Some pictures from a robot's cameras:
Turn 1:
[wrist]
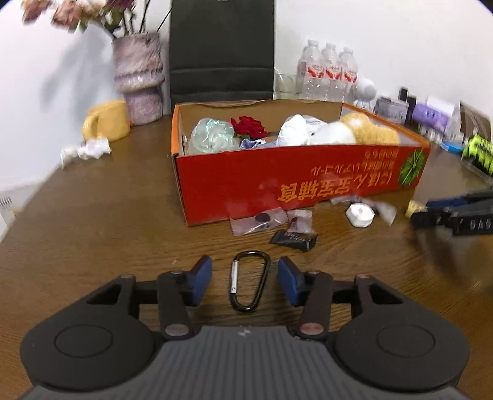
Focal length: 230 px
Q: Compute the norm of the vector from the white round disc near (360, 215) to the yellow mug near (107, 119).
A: Roughly 48.7 centimetres.
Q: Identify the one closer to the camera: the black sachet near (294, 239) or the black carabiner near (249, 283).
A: The black carabiner.
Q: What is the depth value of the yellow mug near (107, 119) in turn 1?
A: Roughly 39.8 centimetres.
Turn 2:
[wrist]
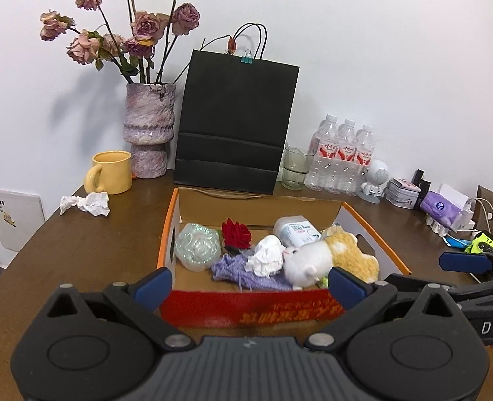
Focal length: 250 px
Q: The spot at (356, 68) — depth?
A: Roughly 59.9 centimetres.
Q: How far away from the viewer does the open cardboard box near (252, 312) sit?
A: Roughly 24.2 centimetres.
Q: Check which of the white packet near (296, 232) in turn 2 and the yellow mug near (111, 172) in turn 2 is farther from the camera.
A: The yellow mug.
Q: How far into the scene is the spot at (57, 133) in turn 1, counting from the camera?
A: Roughly 55.0 centimetres.
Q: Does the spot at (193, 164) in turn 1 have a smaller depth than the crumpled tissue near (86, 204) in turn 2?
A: Yes.
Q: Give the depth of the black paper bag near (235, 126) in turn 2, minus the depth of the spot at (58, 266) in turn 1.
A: 39.4 centimetres.
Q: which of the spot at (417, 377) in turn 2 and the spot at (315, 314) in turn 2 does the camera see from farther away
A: The spot at (315, 314) in turn 2.
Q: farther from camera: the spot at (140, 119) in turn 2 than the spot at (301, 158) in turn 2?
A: No.
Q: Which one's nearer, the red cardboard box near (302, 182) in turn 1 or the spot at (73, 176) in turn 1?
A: The red cardboard box near (302, 182) in turn 1.
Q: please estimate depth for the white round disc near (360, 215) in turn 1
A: Roughly 21.2 centimetres.
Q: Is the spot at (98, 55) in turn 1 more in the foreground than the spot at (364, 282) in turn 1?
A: No.
